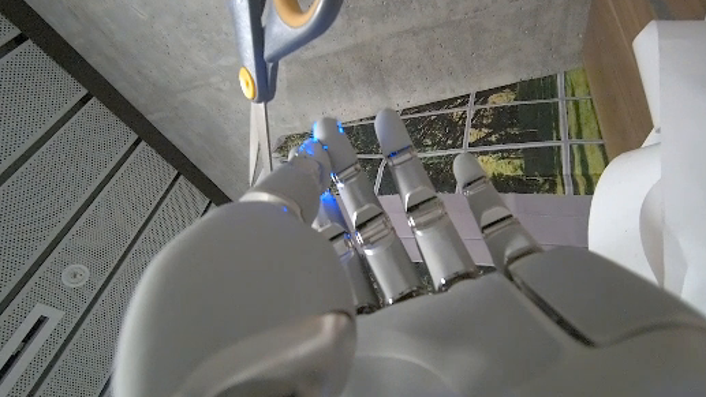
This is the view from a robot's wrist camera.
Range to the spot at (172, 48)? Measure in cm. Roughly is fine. It's 103 cm away.
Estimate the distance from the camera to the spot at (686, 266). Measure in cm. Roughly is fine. Roughly 21 cm from the viewpoint.
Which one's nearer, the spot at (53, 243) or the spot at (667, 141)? The spot at (667, 141) is closer.
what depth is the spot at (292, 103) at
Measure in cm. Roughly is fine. Maybe 107 cm.
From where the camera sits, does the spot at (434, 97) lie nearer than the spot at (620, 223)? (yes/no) no
